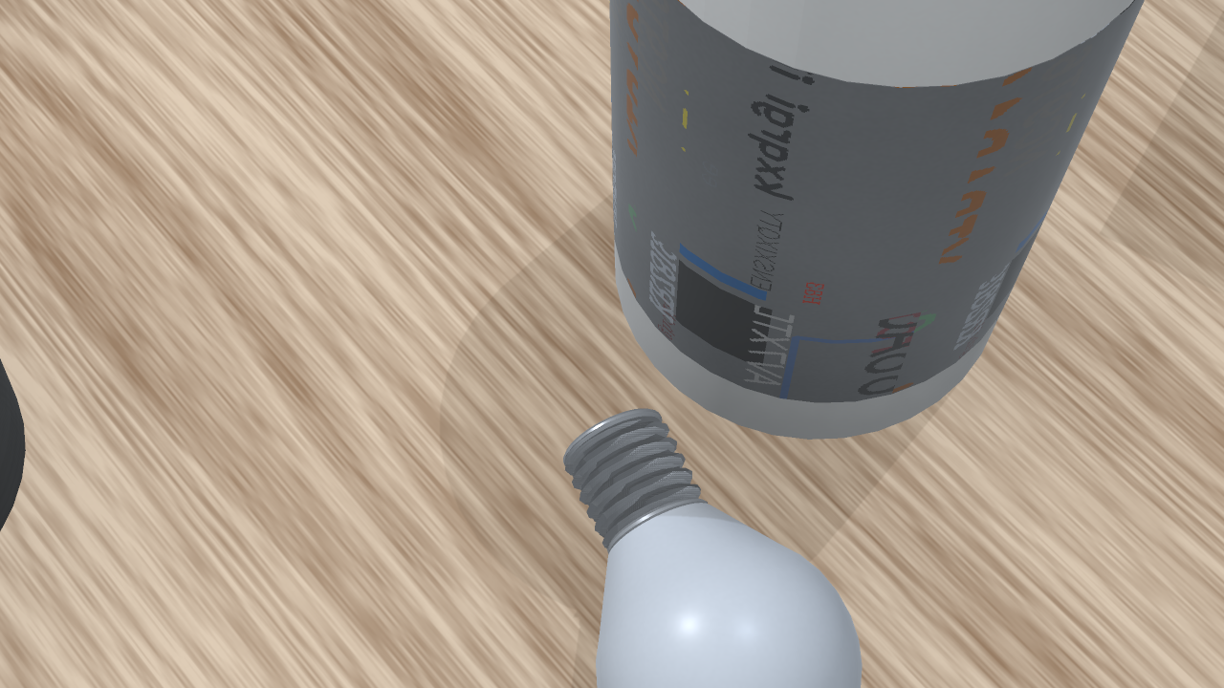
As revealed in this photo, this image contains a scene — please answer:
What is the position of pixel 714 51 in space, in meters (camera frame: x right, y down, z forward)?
(0.012, -0.033, 0.182)

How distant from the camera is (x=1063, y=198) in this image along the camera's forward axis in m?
0.28

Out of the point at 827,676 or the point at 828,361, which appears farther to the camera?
the point at 828,361

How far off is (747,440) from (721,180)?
7.1cm

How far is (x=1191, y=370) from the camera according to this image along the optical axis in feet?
0.88

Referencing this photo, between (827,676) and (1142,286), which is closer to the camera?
(827,676)

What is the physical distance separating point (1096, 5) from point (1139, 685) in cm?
11.9

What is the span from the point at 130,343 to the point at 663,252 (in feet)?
0.32

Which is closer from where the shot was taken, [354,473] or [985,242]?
[985,242]

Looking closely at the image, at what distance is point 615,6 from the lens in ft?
0.67

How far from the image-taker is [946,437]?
264 mm

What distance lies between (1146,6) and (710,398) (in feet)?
0.38

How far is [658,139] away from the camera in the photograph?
0.21 m

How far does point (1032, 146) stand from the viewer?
0.20m

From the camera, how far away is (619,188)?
0.24 metres

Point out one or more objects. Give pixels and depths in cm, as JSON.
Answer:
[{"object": "bulb", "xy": [698, 578], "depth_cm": 21.8}]

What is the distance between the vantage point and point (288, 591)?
0.25 meters

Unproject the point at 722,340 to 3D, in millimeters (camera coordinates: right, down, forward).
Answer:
(16, -1, 242)
